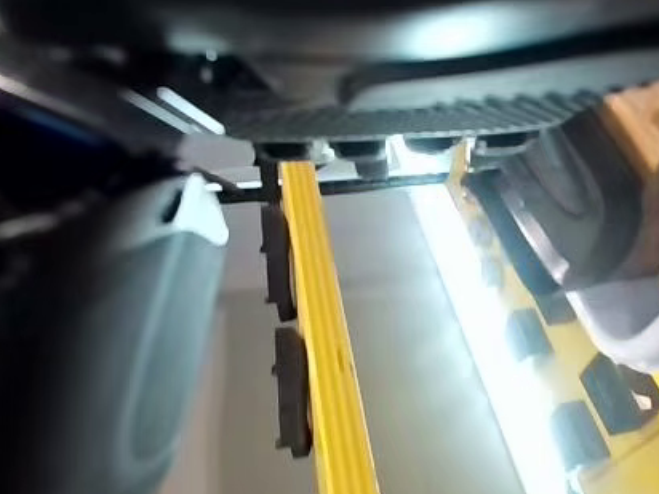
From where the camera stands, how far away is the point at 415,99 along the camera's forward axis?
0.068m

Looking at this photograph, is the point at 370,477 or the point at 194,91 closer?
the point at 194,91

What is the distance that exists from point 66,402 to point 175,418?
2.8 cm

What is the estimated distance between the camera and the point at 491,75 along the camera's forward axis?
60 millimetres

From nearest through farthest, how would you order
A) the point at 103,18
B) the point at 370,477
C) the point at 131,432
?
1. the point at 103,18
2. the point at 131,432
3. the point at 370,477

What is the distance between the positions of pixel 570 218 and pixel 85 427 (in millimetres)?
339

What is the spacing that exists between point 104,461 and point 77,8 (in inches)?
2.34

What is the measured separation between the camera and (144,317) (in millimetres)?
70

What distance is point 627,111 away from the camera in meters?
0.284

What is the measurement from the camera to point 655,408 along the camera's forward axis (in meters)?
0.683

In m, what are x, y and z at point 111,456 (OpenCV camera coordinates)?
(-0.032, 0.031, 0.072)

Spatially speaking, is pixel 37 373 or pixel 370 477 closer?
pixel 37 373

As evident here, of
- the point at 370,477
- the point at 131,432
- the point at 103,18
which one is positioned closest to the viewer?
the point at 103,18

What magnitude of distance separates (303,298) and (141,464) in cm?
55.2

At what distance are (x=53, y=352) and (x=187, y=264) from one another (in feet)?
0.082

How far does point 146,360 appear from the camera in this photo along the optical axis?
7.2 centimetres

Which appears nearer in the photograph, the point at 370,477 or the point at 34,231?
the point at 34,231

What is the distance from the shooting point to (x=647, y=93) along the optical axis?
0.897ft

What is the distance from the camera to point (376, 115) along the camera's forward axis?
0.072m

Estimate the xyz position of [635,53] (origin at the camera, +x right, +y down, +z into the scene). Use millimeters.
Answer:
(35, -22, 55)

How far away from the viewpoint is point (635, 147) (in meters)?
0.279

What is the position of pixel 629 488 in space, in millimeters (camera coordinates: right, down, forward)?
(512, 414, 808)
